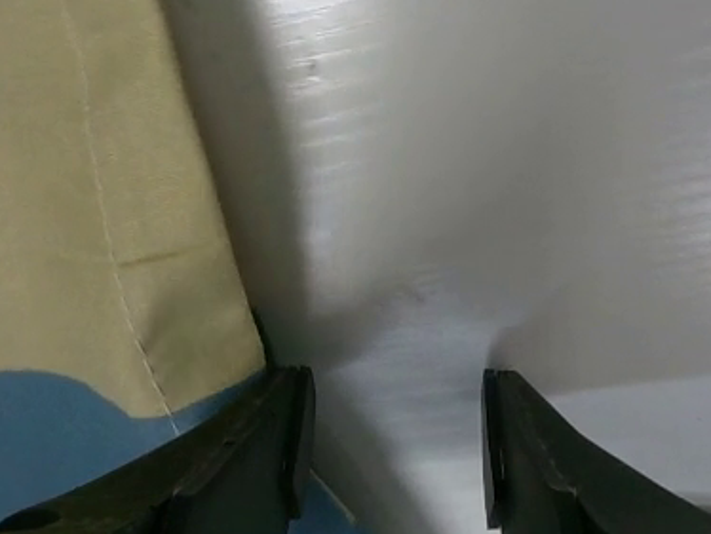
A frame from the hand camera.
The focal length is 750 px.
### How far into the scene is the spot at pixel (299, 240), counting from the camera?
About 141 mm from the camera.

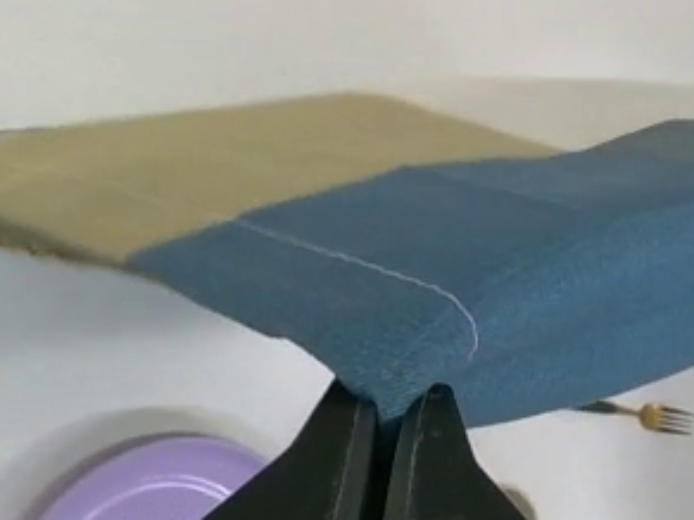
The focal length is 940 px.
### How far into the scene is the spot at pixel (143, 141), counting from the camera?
About 480 mm from the camera.

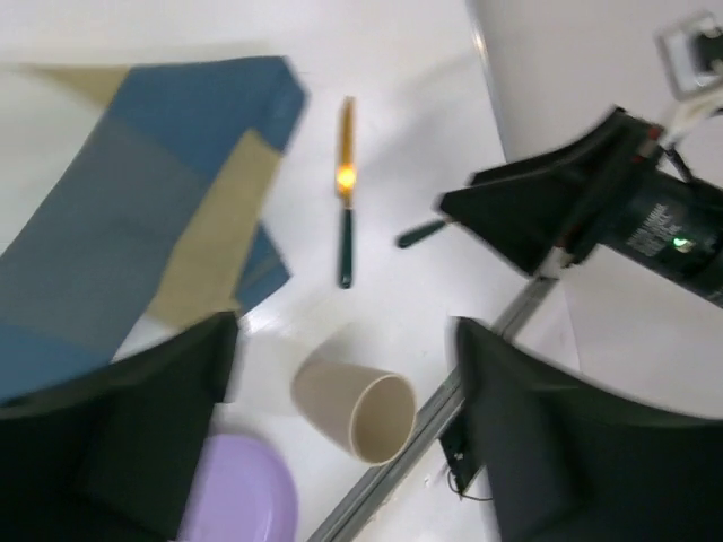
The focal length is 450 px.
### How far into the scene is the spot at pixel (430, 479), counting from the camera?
About 575 mm from the camera.

